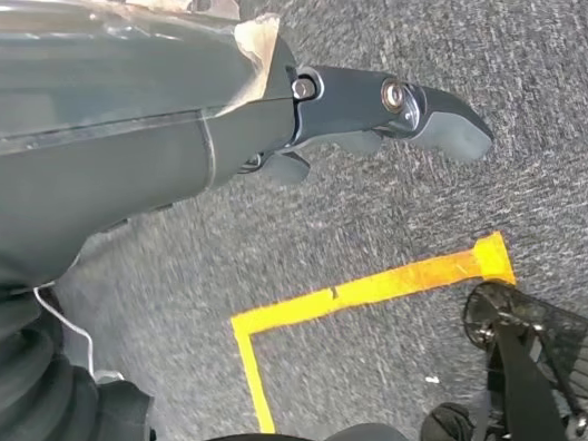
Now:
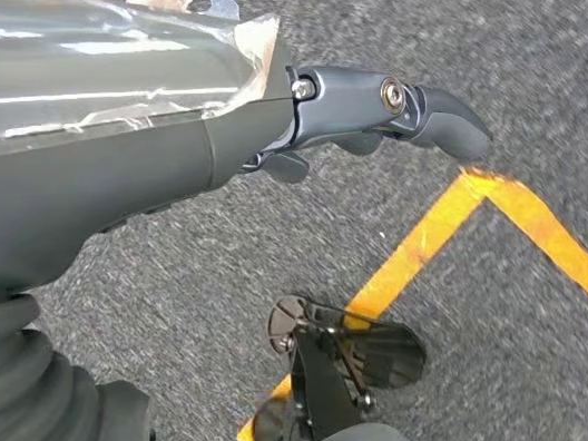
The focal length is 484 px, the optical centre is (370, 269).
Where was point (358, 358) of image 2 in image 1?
[568, 365]
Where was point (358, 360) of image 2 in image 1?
[568, 368]
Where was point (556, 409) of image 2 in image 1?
out of view
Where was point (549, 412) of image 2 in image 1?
out of view
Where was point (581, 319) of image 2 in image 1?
out of view
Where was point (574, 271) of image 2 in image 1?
out of view
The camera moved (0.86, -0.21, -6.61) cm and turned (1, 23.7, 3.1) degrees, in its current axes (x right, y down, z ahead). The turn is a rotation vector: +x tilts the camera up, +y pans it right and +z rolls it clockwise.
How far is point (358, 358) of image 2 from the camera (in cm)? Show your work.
Same point in image 1: (568, 365)
Lens distortion: small
Corrected for the turn = (568, 365) rotated by (-1, -23.7, -3.1) degrees = (363, 361)
Parallax in x = 363 - 358 = 5 px, too small to triangulate
Depth by eye ≈ 72.0 cm
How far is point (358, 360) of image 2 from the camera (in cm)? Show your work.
Same point in image 1: (568, 368)
Lens distortion: small
Corrected for the turn = (568, 368) rotated by (-1, -23.7, -3.1) degrees = (363, 364)
Parallax in x = 363 - 358 = 5 px, too small to triangulate
Depth by eye ≈ 72.0 cm
